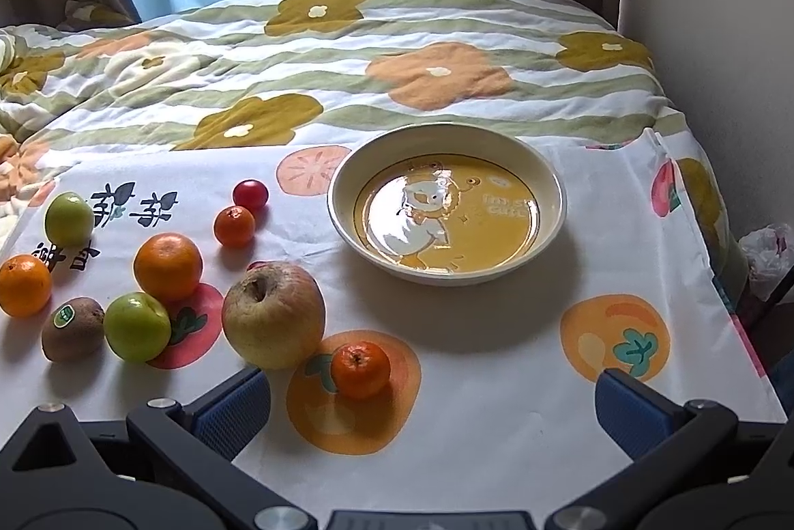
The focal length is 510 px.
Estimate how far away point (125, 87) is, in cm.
100.6
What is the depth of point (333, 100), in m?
0.912
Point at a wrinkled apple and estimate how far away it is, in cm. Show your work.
Location: (275, 314)
Opposite edges: (273, 261), (273, 369)
Size in pixels = 369 - 261 = 108 px
Real size ≈ 7.1 cm
Depth = focal length * real size / size in pixels = 510 * 7.1 / 108 = 33.5 cm
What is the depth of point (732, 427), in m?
0.076
